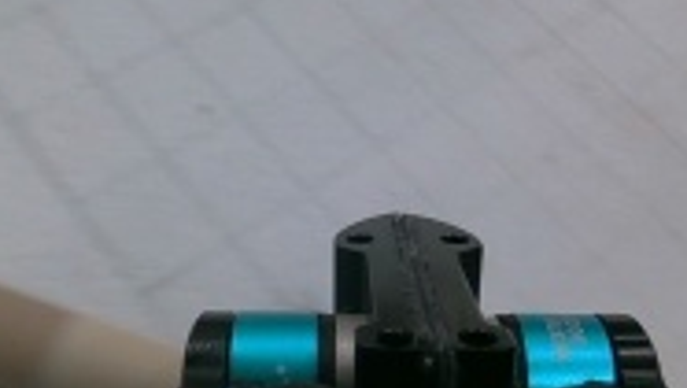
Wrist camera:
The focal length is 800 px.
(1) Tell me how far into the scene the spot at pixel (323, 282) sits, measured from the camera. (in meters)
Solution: 0.155
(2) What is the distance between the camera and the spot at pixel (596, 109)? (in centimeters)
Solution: 19.1
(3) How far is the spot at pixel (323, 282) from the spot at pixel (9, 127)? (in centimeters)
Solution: 7.1
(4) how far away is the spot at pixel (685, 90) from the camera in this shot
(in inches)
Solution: 7.8
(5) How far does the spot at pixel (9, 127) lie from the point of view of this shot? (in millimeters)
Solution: 162
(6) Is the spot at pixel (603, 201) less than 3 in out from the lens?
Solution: no
